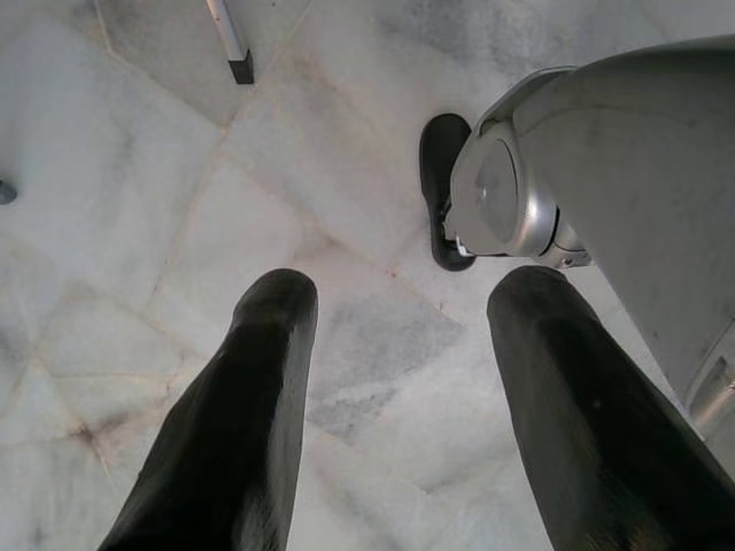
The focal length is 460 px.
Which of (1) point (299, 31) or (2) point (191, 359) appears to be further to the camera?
(2) point (191, 359)

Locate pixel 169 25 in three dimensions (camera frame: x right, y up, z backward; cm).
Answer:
(-23.6, 29.3, -53.7)

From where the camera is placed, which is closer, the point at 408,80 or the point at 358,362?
the point at 408,80

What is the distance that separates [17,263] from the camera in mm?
615

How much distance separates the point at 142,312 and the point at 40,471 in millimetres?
321

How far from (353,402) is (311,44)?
0.464 m

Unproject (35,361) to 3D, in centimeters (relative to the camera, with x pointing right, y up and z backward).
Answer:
(-47.7, -12.2, -65.0)

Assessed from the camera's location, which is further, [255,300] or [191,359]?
[191,359]

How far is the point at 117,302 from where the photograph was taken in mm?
624

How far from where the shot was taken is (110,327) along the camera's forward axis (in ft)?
2.079

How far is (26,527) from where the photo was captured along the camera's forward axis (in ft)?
2.371

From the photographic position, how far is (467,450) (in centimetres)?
66.2

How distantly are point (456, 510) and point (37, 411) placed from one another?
0.636 metres

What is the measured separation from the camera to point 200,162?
1.888ft

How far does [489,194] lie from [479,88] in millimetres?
323

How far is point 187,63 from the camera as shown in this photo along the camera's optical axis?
547mm

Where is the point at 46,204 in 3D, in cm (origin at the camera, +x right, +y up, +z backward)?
(-42.1, 9.2, -59.5)

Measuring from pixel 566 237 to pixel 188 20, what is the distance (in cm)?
51.3

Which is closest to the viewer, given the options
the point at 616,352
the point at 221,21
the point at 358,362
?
the point at 616,352

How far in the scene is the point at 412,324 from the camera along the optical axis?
61.9cm

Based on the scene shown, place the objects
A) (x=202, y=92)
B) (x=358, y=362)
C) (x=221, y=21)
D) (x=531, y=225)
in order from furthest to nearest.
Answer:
(x=358, y=362)
(x=202, y=92)
(x=221, y=21)
(x=531, y=225)

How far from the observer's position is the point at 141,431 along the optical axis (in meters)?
0.674

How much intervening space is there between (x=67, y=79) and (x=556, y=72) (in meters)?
0.581
